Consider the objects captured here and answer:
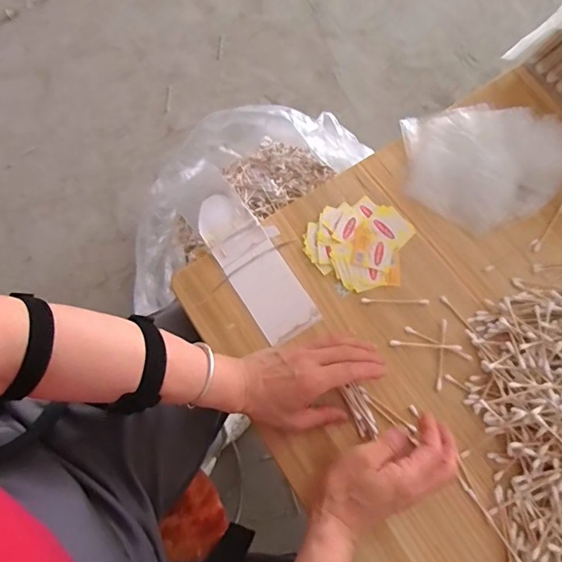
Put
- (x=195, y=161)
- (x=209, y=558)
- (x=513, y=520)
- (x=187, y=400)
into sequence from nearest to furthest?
(x=187, y=400), (x=513, y=520), (x=209, y=558), (x=195, y=161)

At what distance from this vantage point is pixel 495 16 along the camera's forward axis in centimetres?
126.2

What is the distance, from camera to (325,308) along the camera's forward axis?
1.608 feet

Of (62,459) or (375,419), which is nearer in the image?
(62,459)

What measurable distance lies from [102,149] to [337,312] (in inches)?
36.89

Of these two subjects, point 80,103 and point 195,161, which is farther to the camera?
point 80,103

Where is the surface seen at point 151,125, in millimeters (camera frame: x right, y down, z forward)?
(-341, -411, 1164)

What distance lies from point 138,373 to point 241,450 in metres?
0.619

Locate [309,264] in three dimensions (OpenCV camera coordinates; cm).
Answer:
(3.0, -1.8, 49.8)

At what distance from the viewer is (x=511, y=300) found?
0.484 m

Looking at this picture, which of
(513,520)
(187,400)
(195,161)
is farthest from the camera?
(195,161)

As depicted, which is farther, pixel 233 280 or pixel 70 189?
pixel 70 189

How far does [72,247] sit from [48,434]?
2.514ft

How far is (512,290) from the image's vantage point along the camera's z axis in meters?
0.490

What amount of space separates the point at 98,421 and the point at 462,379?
1.158ft

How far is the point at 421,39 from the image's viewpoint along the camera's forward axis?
125.1cm

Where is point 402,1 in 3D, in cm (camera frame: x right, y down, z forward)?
(34.0, -78.7, 127.7)

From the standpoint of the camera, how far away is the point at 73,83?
124.3 cm

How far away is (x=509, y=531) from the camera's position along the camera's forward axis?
431 mm

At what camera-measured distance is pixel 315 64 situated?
119.3 cm

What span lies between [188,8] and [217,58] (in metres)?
0.198

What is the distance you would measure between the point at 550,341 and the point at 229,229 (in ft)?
1.098

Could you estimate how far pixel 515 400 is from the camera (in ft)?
1.464
